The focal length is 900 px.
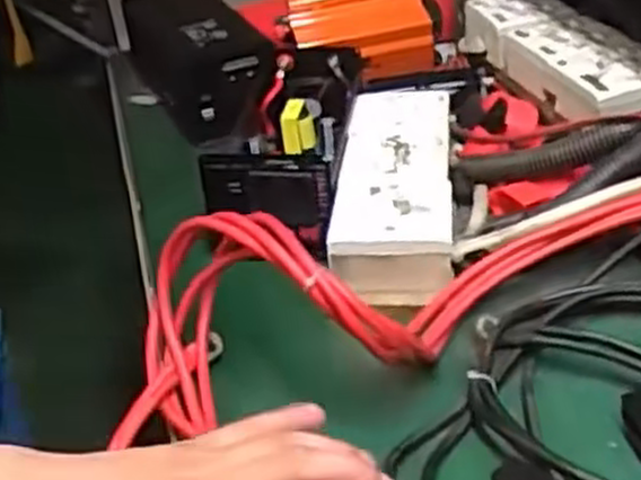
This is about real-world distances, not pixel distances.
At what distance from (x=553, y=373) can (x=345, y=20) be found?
442 millimetres

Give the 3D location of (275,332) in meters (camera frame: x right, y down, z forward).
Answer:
(-0.029, 0.062, 0.611)

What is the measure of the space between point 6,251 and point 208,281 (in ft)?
5.414

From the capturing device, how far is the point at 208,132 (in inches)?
33.93

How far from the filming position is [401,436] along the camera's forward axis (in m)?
0.546

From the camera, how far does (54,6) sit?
2.123 metres

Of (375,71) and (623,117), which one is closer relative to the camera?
(623,117)

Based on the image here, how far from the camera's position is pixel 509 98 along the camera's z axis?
80.8cm

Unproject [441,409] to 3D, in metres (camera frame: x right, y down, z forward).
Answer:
(0.074, 0.104, 0.552)

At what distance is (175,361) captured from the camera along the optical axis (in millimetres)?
568

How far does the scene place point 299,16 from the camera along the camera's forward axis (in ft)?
2.960

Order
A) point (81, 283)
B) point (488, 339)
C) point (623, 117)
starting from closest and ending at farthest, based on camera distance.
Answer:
1. point (488, 339)
2. point (623, 117)
3. point (81, 283)

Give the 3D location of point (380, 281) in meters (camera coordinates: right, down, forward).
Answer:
(0.042, 0.029, 0.628)

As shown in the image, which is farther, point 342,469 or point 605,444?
point 605,444

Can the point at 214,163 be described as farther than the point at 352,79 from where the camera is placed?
No

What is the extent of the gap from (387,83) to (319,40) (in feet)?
0.258

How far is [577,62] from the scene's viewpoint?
2.361 ft

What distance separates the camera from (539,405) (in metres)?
0.558

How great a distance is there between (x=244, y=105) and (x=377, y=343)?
1.245ft

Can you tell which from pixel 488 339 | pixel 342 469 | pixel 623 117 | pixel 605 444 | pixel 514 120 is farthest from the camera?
pixel 514 120

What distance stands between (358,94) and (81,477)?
0.489 meters

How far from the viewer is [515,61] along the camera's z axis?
2.658 feet

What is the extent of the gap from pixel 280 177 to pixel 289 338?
0.123 meters
